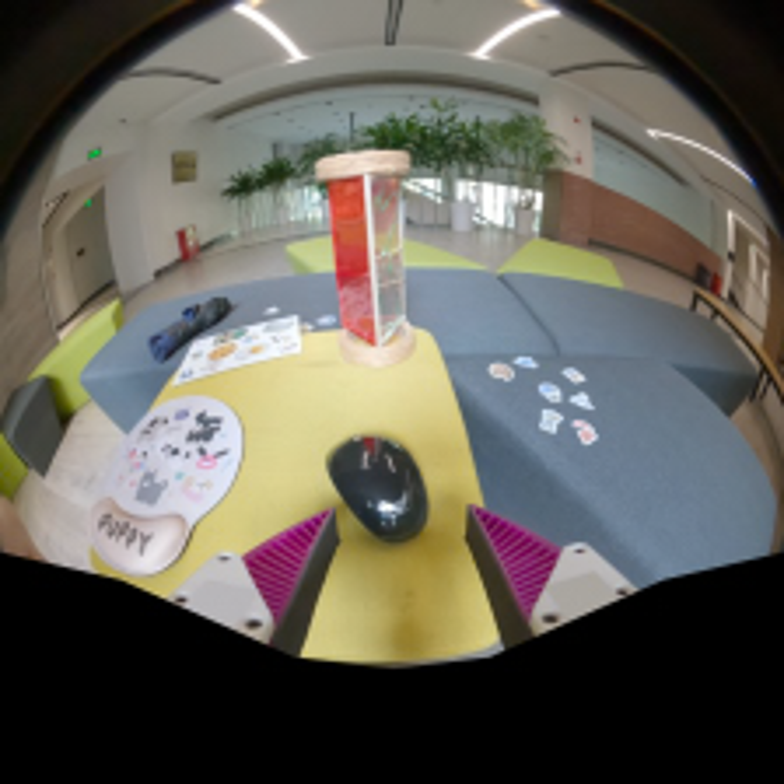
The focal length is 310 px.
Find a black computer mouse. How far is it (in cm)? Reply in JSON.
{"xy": [379, 484], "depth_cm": 19.6}
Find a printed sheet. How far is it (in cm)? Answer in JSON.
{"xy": [169, 463], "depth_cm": 24.9}
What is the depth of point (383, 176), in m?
0.25
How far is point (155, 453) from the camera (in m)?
0.26
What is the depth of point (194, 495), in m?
0.22
